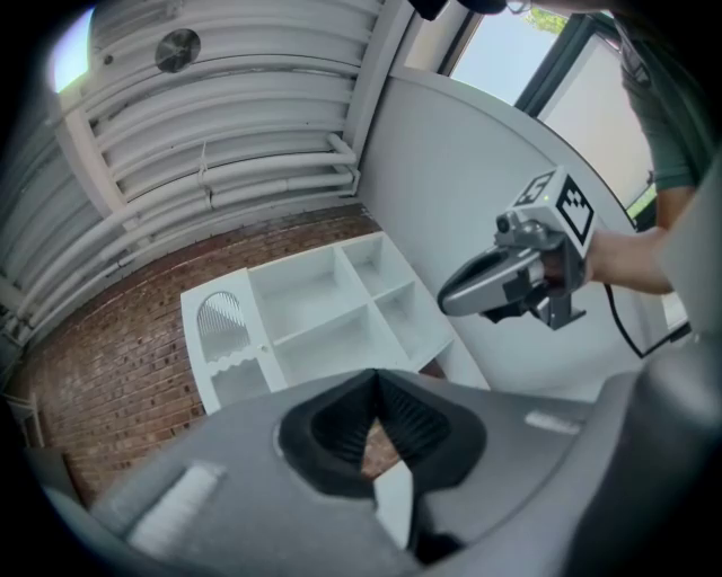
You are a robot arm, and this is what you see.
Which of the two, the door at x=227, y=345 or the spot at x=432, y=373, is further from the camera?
The spot at x=432, y=373

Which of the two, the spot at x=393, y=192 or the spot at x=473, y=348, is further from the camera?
The spot at x=393, y=192

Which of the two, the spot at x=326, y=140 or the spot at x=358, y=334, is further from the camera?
The spot at x=326, y=140

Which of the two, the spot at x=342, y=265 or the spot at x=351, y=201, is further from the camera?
The spot at x=351, y=201

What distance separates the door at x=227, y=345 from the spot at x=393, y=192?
1.340 m

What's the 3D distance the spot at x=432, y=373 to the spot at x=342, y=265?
0.781 m

